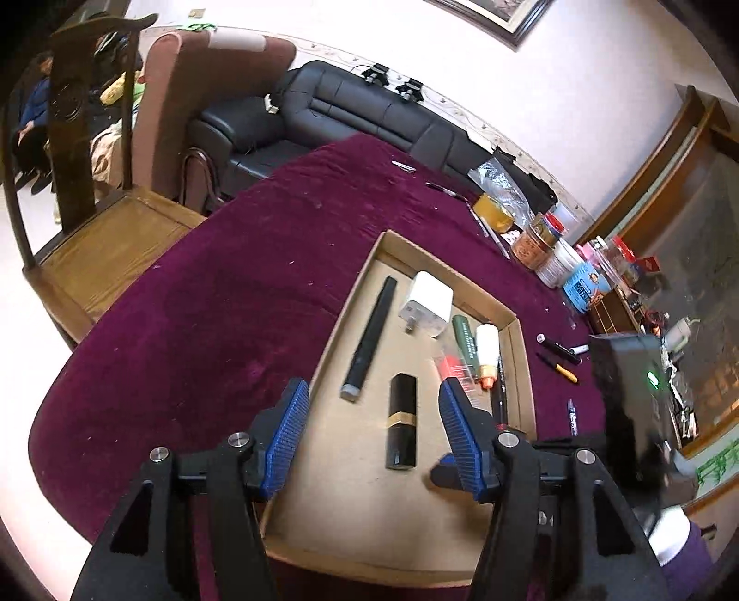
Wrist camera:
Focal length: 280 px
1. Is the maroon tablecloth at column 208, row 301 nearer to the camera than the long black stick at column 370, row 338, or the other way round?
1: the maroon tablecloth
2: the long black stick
1: the maroon tablecloth
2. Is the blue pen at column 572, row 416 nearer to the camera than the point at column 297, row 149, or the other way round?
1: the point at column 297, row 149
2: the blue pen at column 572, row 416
2: the blue pen at column 572, row 416
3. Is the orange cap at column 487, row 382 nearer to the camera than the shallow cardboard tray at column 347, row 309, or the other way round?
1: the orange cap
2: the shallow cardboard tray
2: the shallow cardboard tray
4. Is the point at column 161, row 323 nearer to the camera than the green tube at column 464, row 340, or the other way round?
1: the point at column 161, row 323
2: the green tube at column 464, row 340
1: the point at column 161, row 323
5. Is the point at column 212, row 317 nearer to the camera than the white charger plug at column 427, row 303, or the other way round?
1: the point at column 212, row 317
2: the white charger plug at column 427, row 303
1: the point at column 212, row 317
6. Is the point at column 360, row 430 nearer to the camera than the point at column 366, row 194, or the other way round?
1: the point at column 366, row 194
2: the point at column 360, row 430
2: the point at column 360, row 430
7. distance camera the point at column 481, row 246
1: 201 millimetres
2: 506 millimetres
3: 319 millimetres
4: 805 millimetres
2: 506 millimetres
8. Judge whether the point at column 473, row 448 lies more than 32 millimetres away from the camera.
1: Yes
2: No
1: Yes
